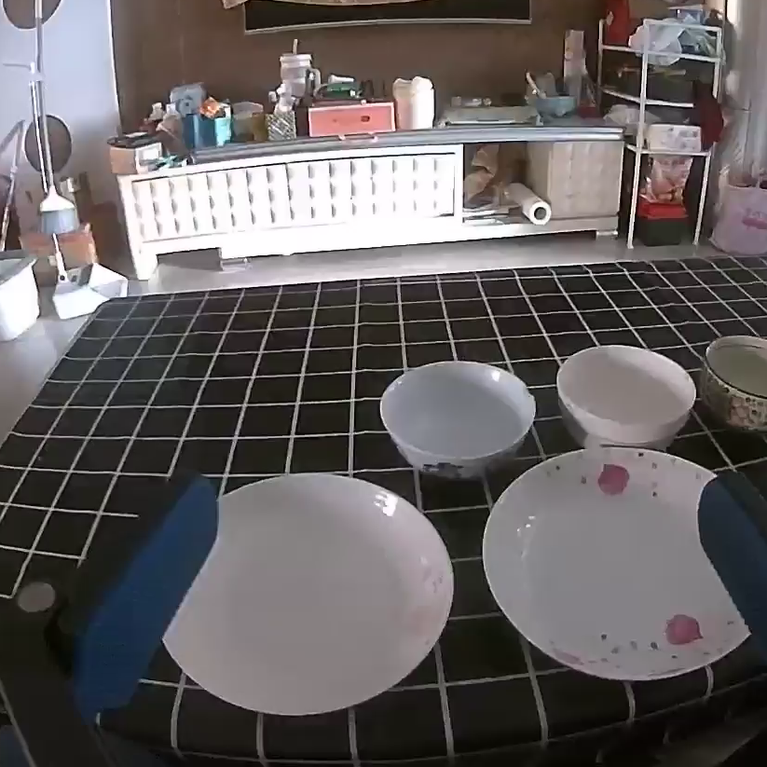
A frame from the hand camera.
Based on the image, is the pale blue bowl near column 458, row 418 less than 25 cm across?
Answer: Yep
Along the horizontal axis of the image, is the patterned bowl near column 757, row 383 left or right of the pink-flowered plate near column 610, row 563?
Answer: Right
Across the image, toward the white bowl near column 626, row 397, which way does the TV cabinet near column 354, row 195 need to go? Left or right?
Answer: Right
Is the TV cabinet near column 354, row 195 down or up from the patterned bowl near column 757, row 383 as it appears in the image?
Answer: Up
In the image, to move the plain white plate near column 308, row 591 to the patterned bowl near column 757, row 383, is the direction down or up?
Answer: Up
